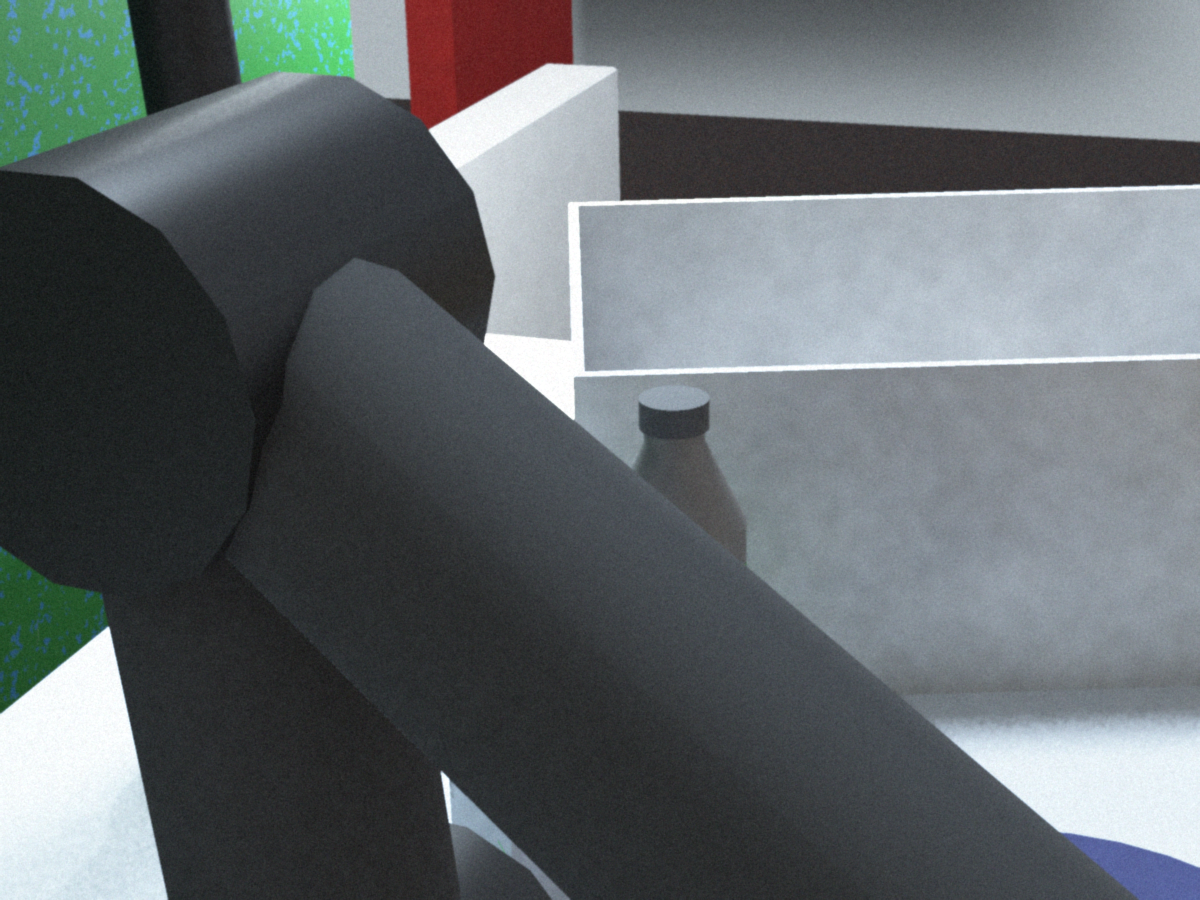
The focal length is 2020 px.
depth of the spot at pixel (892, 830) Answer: around 37.5 centimeters
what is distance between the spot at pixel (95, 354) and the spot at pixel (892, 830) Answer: around 19.9 centimeters
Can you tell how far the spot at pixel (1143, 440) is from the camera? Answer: around 93.7 centimeters
